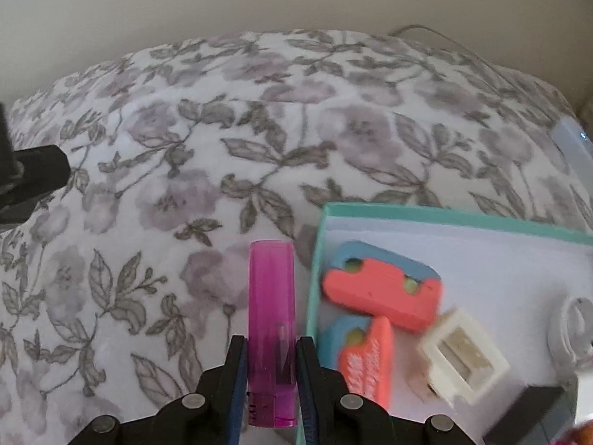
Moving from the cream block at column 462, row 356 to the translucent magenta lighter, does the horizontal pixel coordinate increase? No.
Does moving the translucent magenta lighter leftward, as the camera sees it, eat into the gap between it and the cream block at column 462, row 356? No.
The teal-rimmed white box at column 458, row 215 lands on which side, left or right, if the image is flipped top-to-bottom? Right.
